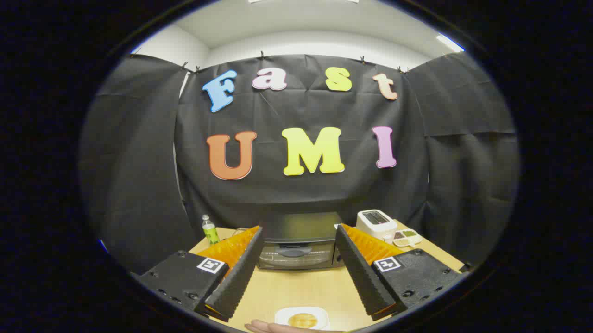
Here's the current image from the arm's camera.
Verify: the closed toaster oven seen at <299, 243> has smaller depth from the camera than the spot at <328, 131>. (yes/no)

yes

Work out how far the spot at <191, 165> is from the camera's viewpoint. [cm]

75.9 centimetres

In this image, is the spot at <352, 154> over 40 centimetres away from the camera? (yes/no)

yes

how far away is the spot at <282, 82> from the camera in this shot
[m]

0.817 metres

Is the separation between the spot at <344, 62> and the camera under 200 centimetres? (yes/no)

yes

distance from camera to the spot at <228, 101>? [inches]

31.4 inches

